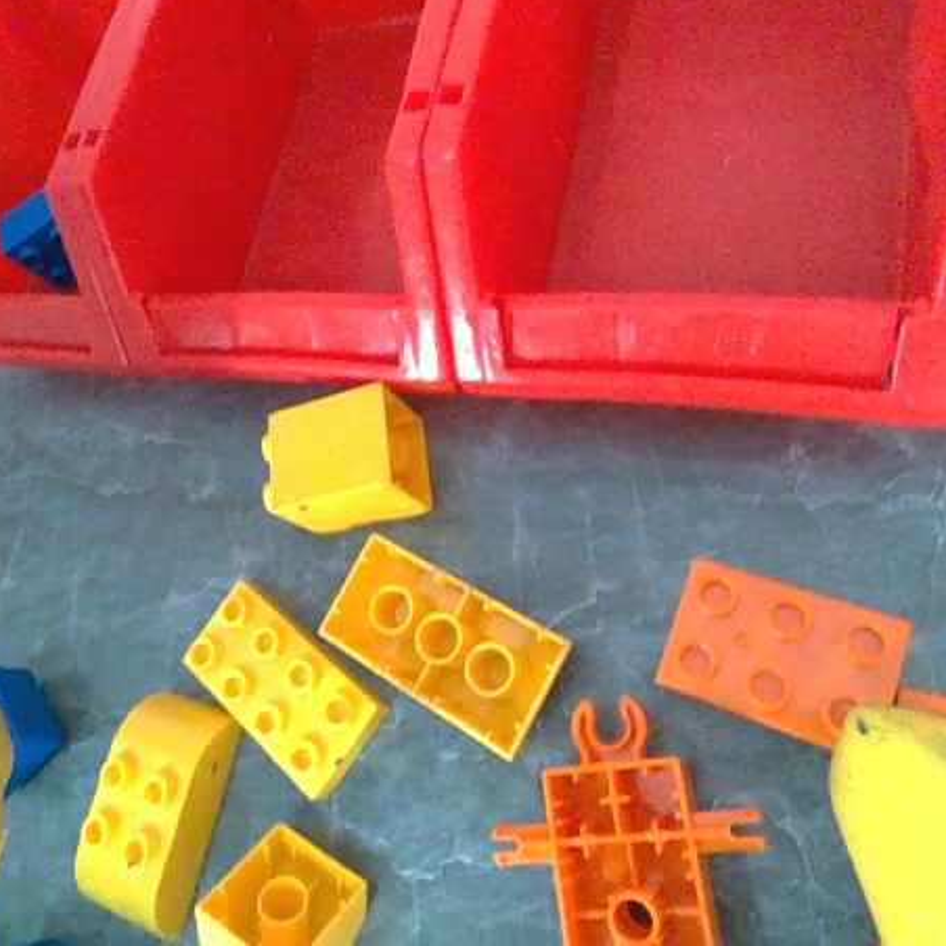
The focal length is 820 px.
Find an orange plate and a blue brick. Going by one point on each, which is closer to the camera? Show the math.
Orange plate: at (785, 649), depth ≈ 18.3 cm
Blue brick: at (34, 237), depth ≈ 32.5 cm
Compare the depths: 18.3 < 32.5
Closer: orange plate
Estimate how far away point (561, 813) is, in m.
0.189
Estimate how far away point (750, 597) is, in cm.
19.0
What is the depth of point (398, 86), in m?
0.316
